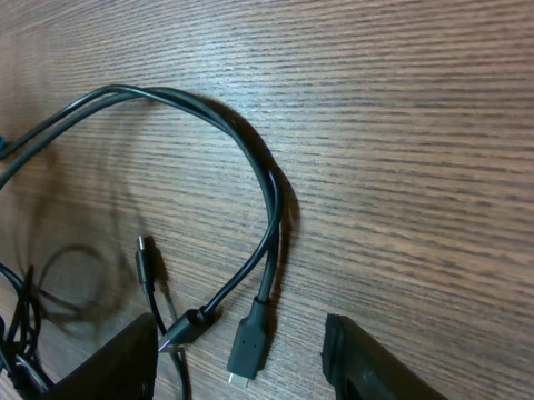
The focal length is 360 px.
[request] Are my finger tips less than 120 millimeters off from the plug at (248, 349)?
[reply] yes
